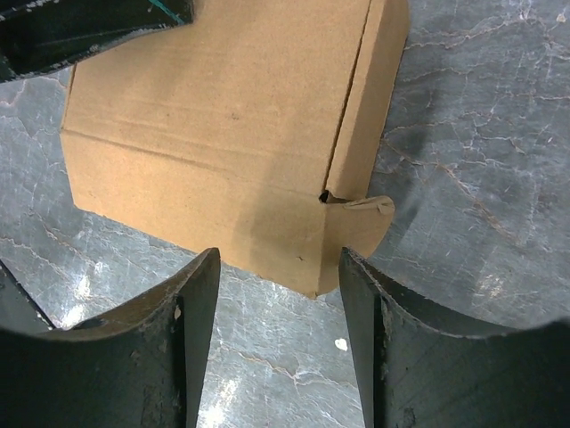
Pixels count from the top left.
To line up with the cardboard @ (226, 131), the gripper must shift left.
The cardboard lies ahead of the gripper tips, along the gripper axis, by 0.047 m.
